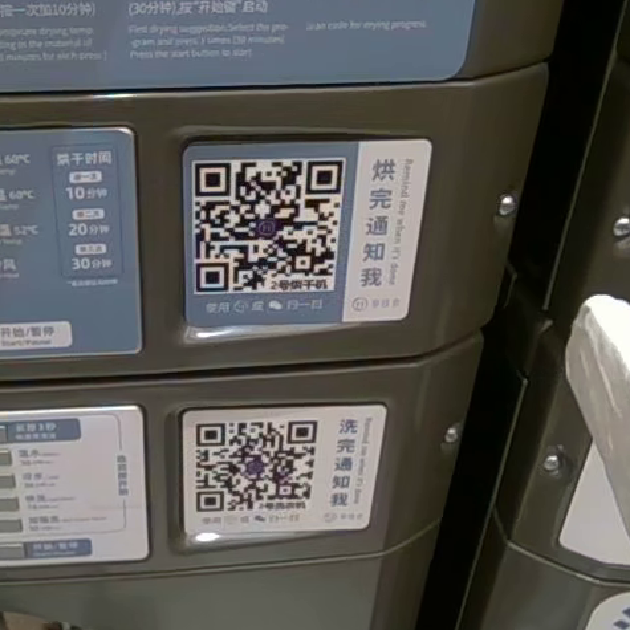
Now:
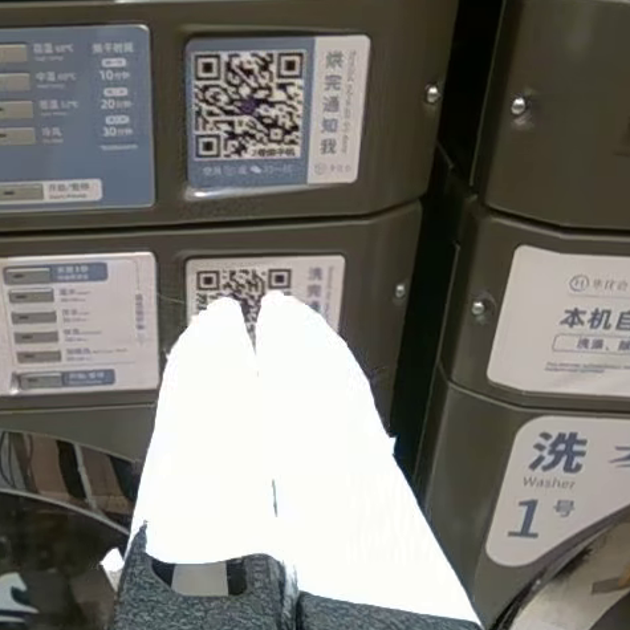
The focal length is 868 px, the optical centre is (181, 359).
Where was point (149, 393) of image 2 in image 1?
[135, 564]
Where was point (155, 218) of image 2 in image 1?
[143, 365]
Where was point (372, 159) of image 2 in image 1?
[427, 292]
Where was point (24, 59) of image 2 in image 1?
out of view
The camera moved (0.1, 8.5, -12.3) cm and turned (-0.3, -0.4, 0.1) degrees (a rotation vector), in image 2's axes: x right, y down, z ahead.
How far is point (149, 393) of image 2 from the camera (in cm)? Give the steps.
Match in image 1: (135, 564)
Lens distortion: small
With the camera's turn undone = (135, 564) rotated by (0.3, 0.4, -0.1) degrees = (141, 559)
Parallax in y = 559 - 393 = 166 px
Pixels from centre = 559 - 359 = 200 px
Depth = (focal length * move down - pixels from centre * move ahead) / parallax = (868 * 8.5 - 200 * (-12.3)) / 166 = (7378 - (-2460)) / 166 = 9838 / 166 = 59.3 cm
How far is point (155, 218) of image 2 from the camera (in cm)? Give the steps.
Match in image 1: (143, 365)
Lens distortion: small
With the camera's turn undone = (143, 365) rotated by (0.3, 0.4, -0.1) degrees = (149, 361)
Parallax in y = 361 - 218 = 143 px
Pixels from centre = 361 - 359 = 2 px
Depth = (focal length * move down - pixels from centre * move ahead) / parallax = (868 * 8.5 - 2 * (-12.3)) / 143 = (7378 - (-24.6)) / 143 = 7402.6 / 143 = 51.8 cm
